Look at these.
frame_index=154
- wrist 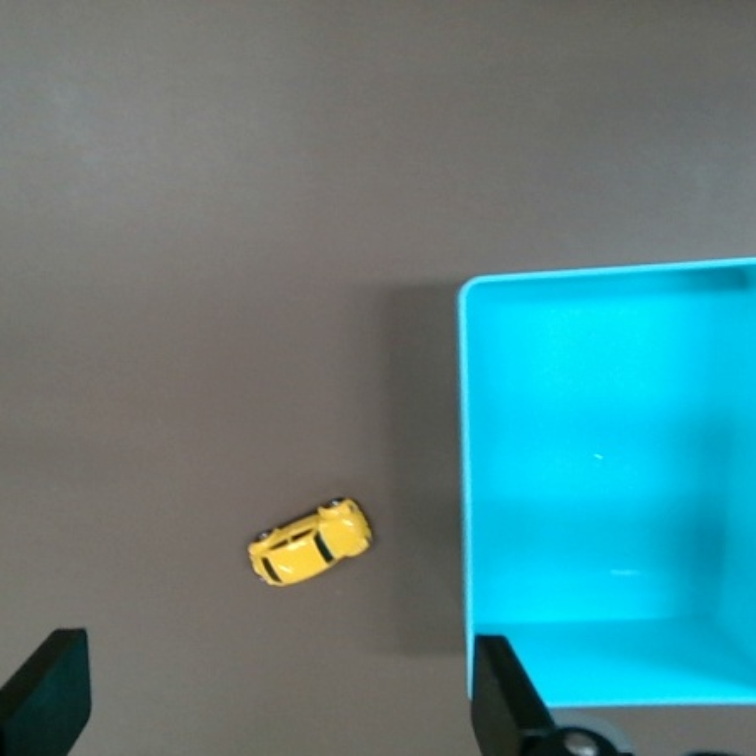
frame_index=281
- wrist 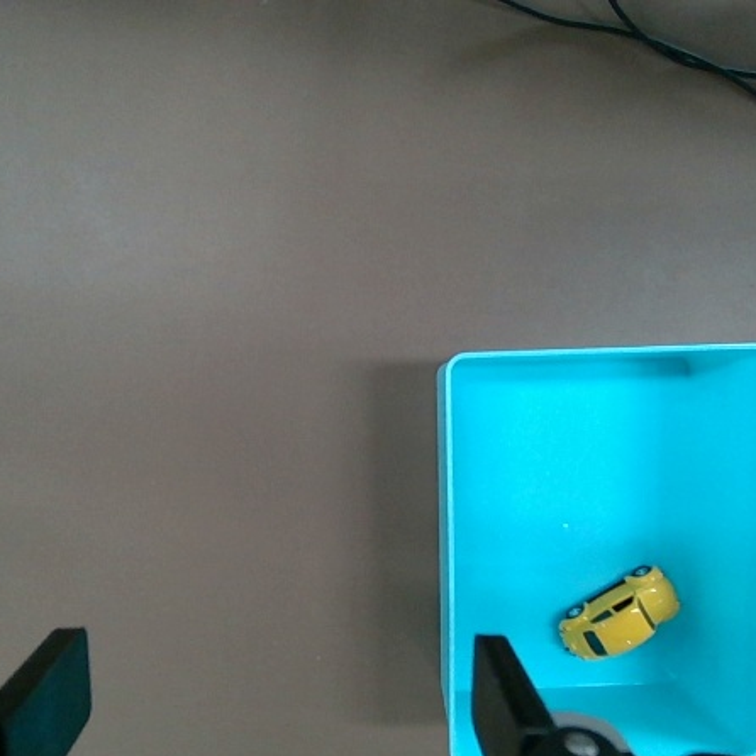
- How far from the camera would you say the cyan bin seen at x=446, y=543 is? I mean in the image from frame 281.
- 0.506m.
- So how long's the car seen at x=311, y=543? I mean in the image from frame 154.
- 0.107m.
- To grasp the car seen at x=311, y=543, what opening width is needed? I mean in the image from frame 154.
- 0.047m.
